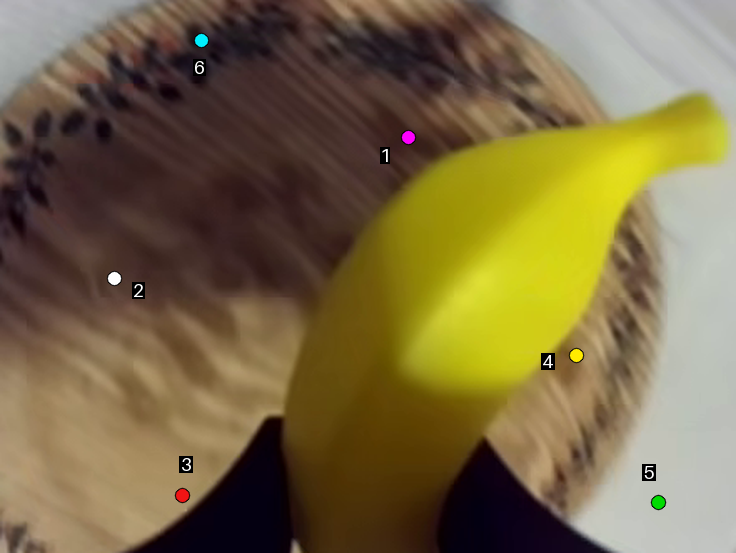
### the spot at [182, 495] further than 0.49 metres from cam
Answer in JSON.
{"value": false}

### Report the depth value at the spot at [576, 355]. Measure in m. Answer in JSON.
{"value_m": 0.256}

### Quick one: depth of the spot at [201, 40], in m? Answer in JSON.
{"value_m": 0.177}

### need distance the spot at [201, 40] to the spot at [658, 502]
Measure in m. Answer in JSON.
{"value_m": 0.322}

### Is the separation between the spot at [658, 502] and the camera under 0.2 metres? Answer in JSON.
{"value": false}

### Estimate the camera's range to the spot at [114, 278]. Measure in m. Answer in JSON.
{"value_m": 0.199}

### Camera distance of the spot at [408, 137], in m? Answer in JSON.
{"value_m": 0.207}

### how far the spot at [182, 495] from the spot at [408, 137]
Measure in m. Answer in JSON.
{"value_m": 0.156}

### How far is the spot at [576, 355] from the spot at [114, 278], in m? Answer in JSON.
{"value_m": 0.180}

